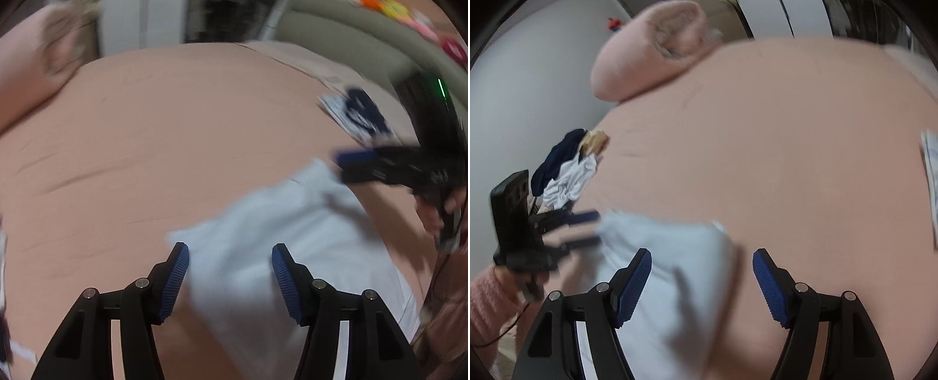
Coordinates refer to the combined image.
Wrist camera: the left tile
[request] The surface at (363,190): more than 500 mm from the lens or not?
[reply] no
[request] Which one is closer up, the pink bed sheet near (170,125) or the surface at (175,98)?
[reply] That's the pink bed sheet near (170,125).
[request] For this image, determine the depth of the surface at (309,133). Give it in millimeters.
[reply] Maybe 312 mm.
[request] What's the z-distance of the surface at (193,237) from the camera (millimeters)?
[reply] The camera is 167 mm from the surface at (193,237).
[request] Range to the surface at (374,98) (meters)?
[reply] About 0.537 m from the camera.
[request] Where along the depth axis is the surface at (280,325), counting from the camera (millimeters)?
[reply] Maybe 120 mm.
